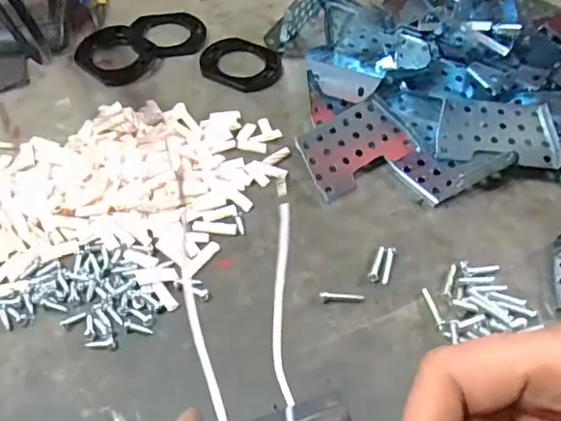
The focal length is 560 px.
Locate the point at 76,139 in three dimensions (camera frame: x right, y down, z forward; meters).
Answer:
(-0.128, -0.045, 0.346)

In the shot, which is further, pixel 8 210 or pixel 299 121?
pixel 299 121

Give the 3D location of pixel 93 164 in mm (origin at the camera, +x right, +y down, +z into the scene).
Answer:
(-110, -27, 324)

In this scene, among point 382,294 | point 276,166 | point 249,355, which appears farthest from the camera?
point 276,166

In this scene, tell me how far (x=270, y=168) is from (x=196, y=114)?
2.69 inches

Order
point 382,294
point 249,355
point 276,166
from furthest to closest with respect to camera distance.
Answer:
1. point 276,166
2. point 382,294
3. point 249,355

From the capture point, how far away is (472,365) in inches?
6.66

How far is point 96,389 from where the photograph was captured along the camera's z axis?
0.254 m

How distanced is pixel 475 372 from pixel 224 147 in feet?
0.729

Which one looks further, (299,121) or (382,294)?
(299,121)

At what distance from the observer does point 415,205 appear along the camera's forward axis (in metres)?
0.336

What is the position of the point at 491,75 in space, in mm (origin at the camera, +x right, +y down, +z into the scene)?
(132, -84, 360)

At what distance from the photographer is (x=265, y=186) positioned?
1.103 feet

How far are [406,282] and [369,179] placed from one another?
0.074m

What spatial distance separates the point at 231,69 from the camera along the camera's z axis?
0.403 meters

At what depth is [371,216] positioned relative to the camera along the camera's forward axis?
330 mm

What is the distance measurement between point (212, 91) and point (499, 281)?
21.9 centimetres

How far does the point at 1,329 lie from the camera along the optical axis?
26.7cm

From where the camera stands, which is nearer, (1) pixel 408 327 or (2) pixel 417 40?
(1) pixel 408 327

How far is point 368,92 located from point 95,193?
0.179 metres

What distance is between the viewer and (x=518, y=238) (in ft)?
1.069

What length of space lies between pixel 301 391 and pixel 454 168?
0.166m

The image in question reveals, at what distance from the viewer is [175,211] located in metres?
0.314
